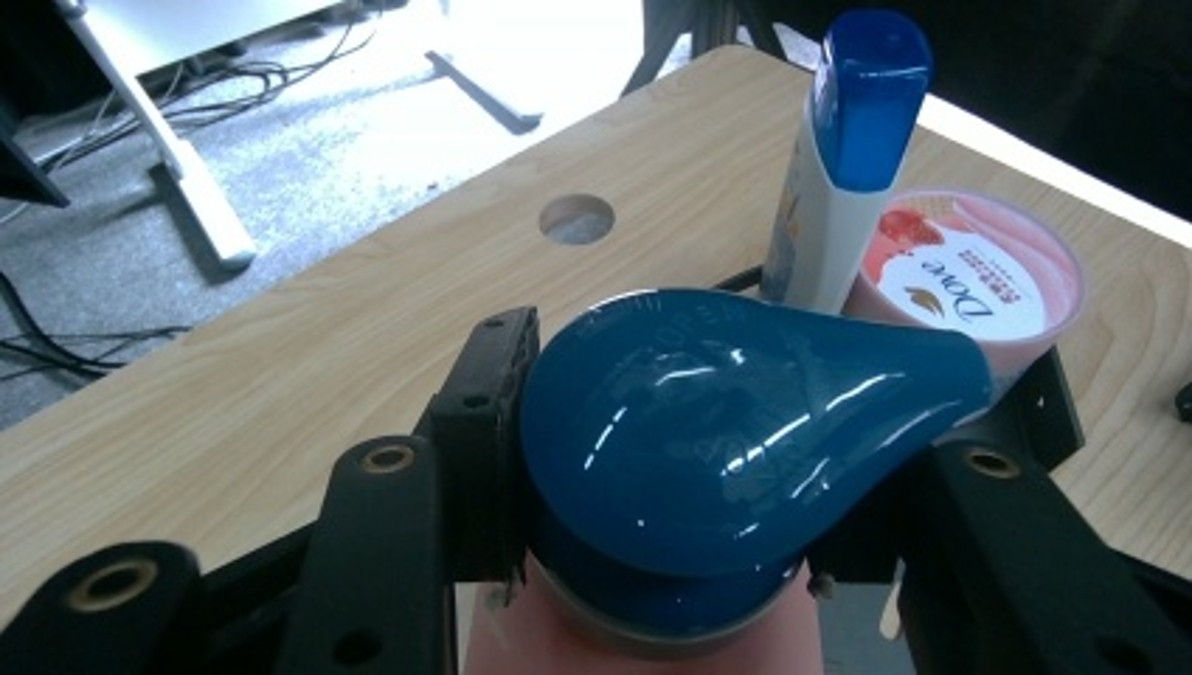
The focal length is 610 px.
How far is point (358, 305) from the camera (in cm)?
36.6
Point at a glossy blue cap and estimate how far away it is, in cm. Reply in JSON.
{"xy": [875, 63], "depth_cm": 19.1}
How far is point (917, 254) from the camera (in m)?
0.27
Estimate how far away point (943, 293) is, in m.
0.26
